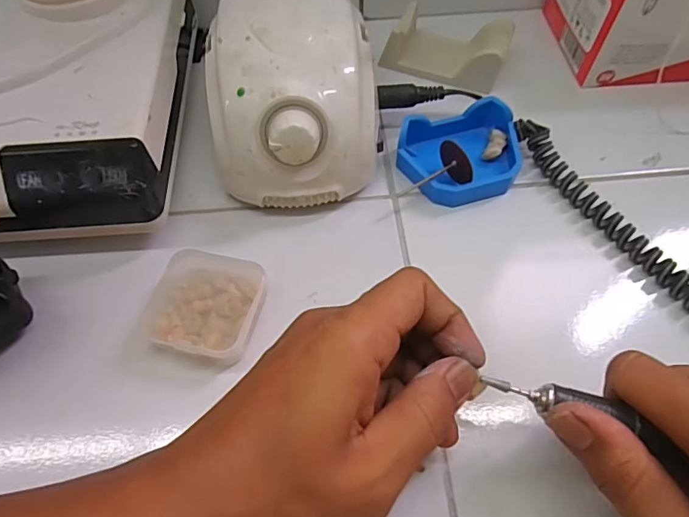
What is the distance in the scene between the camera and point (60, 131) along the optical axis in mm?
255

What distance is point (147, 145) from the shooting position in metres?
0.262

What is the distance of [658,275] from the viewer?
277 mm

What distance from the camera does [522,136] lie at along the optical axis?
323 mm

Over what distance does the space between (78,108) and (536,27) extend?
36.1cm

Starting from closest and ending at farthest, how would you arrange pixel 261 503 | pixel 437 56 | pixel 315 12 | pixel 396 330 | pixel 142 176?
1. pixel 261 503
2. pixel 396 330
3. pixel 142 176
4. pixel 315 12
5. pixel 437 56

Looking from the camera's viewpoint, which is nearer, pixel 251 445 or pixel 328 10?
pixel 251 445

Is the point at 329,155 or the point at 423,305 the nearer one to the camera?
the point at 423,305

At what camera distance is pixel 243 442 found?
0.573 feet

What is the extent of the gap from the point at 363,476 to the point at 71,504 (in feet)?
0.348

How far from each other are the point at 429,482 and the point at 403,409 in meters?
0.064

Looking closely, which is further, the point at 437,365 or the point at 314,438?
the point at 437,365

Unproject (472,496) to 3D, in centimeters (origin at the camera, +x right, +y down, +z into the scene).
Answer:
(5.9, 10.9, 22.7)

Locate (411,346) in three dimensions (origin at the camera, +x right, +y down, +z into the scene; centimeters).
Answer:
(3.2, 4.2, 23.5)

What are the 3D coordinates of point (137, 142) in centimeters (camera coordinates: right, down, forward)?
(-11.0, -6.2, 25.4)

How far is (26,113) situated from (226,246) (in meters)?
0.130

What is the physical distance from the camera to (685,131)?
34.0cm

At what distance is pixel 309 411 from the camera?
6.72 inches

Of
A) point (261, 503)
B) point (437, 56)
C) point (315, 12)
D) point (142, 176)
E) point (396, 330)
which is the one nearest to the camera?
point (261, 503)

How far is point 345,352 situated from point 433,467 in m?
0.094

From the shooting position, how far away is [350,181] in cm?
29.3

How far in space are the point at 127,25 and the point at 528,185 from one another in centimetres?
27.9

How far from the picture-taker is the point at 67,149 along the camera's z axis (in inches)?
9.89
